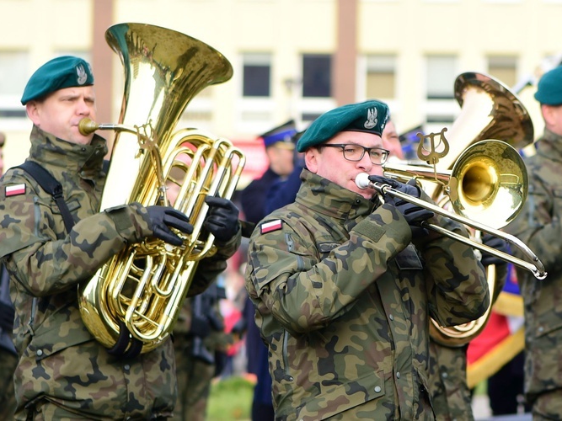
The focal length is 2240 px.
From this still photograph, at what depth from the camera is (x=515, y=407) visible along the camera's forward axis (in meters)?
19.9

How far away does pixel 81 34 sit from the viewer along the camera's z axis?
5529 centimetres

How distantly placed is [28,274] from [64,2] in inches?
1824

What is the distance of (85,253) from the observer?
9517mm

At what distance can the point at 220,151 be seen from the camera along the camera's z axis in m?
11.0

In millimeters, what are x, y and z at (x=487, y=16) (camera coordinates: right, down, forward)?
(5174, -4868, 56087)

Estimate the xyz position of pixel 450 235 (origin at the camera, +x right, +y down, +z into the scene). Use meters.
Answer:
(0.64, 0.09, 8.51)

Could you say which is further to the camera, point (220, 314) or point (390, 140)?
point (220, 314)

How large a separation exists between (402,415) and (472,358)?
34.7ft

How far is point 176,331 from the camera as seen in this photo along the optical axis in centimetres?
1525

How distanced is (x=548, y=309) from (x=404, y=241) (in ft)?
14.4

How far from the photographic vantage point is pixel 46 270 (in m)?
9.51

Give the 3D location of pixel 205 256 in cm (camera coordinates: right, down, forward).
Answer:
(-35, 21, 1047)

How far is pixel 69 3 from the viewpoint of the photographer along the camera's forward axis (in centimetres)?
5544

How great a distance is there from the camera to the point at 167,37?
424 inches

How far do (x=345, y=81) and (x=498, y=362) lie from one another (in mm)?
38052

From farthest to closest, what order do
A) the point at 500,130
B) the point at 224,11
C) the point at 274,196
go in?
1. the point at 224,11
2. the point at 274,196
3. the point at 500,130

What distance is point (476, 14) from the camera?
2204 inches

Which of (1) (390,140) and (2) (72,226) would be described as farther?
(1) (390,140)

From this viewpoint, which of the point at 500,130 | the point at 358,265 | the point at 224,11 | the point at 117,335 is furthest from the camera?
the point at 224,11

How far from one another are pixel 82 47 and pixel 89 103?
147 feet

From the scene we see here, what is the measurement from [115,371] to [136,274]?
0.49 metres

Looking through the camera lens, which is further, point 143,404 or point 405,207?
point 143,404
